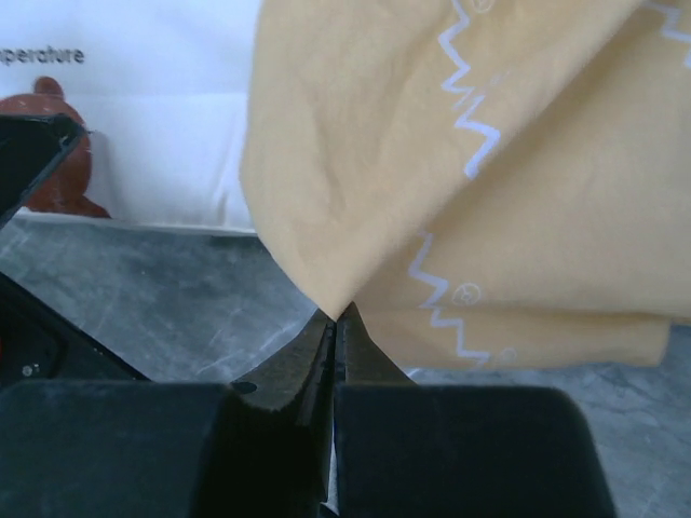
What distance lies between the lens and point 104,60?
0.851 ft

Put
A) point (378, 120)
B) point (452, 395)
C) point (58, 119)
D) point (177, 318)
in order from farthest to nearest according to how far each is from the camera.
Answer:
1. point (177, 318)
2. point (58, 119)
3. point (378, 120)
4. point (452, 395)

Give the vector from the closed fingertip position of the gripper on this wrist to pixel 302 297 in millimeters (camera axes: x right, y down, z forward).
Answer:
(-34, 13, 179)

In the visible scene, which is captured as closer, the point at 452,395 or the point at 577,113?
the point at 452,395

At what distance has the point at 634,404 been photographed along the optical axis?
0.274 m

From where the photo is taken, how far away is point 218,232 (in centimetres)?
27.3

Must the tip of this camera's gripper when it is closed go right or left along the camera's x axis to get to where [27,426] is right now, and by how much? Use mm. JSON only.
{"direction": "left", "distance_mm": 19}

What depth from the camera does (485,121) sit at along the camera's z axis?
156 millimetres

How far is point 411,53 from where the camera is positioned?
0.174m

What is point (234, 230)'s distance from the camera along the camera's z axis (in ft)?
0.873

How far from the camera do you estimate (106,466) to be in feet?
0.099

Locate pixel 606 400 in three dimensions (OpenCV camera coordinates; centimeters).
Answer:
(16.7, 9.5, 27.8)

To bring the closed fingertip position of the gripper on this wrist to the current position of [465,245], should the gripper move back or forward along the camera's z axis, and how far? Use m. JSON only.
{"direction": "forward", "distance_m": 0.030}

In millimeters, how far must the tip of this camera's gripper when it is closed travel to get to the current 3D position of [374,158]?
61

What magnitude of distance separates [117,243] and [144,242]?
2.8 cm

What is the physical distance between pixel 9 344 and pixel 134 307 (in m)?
0.139

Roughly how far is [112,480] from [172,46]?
0.903 feet

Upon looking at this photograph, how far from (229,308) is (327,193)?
0.214 metres

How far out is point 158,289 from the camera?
361 millimetres

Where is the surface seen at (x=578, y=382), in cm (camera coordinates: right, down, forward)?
(15.0, 8.4, 28.1)

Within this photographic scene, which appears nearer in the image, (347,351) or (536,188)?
(347,351)

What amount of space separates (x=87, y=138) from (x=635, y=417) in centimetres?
39.8

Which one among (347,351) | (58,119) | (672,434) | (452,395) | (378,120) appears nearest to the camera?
(452,395)

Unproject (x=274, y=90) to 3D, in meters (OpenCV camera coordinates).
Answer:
(-0.036, -0.076, 0.191)

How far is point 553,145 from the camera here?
0.572ft
